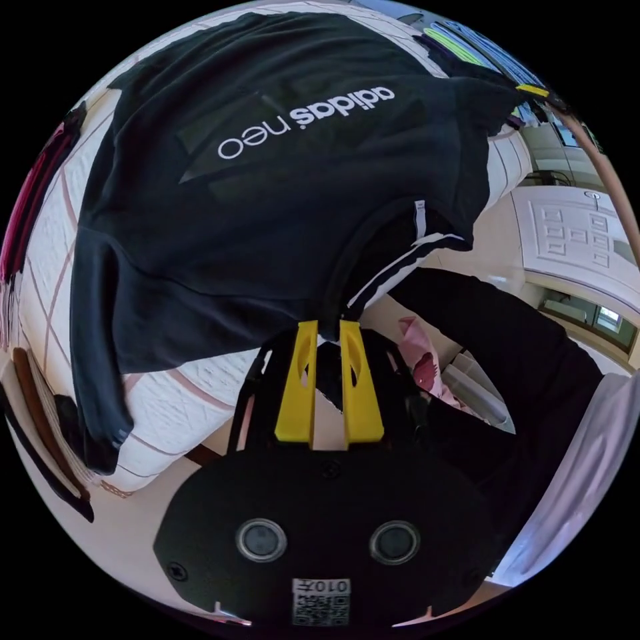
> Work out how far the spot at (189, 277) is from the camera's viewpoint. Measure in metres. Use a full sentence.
In this image, the depth of the spot at (189, 277) is roughly 0.128 m.
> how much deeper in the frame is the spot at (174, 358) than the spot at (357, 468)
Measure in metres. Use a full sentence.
The front-to-back separation from the spot at (357, 468) back to the spot at (174, 358) is 0.097 m.
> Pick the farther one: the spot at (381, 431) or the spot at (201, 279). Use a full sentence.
Comparing how far the spot at (381, 431) and the spot at (201, 279) are from the camera, the farther is the spot at (201, 279).
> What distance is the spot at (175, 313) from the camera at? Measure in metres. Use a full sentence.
The picture puts the spot at (175, 313) at a depth of 0.133 m.
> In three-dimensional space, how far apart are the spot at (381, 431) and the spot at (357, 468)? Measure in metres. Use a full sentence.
The estimated distance from the spot at (357, 468) to the spot at (381, 431) is 0.021 m.
